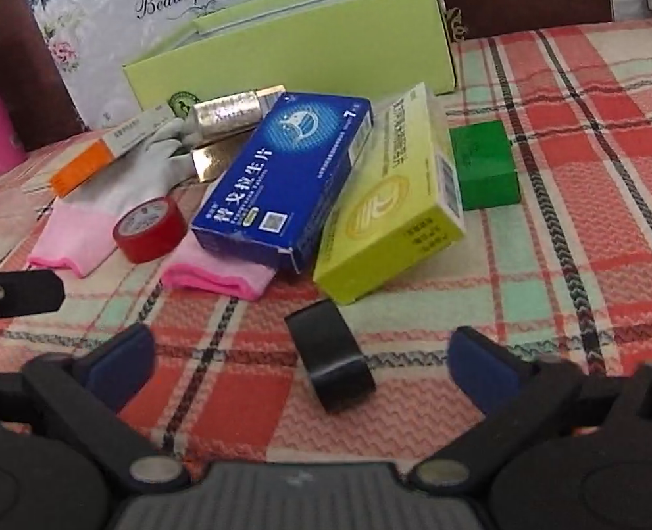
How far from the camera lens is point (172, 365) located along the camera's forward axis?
0.207 meters

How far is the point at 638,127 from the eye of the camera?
0.829ft

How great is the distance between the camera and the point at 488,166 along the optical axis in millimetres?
234

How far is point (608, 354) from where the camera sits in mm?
152

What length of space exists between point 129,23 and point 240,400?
51.6 cm

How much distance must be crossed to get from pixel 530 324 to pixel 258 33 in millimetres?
293

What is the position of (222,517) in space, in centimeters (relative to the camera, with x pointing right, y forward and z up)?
(-1.1, 5.1, -3.0)

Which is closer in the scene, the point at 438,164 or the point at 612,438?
the point at 612,438

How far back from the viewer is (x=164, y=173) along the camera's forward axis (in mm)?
343

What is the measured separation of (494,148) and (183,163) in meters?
0.225

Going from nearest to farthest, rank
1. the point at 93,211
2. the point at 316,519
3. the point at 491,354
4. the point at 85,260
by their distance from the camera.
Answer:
1. the point at 316,519
2. the point at 491,354
3. the point at 85,260
4. the point at 93,211

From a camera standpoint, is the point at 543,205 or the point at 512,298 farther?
the point at 543,205

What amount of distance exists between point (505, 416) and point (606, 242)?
0.158 m

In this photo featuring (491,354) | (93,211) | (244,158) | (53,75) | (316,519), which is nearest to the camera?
(316,519)

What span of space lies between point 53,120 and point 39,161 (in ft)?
0.349

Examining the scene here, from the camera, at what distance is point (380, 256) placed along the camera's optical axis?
19.5cm

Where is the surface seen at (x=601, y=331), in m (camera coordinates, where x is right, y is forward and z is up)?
(0.102, 0.160, -0.027)

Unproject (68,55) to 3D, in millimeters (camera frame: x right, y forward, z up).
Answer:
(-344, 545, 274)

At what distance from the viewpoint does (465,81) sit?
0.365 meters

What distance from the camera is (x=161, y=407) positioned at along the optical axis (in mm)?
189

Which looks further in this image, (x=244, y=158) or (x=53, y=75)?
(x=53, y=75)

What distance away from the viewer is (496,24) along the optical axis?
0.448 meters
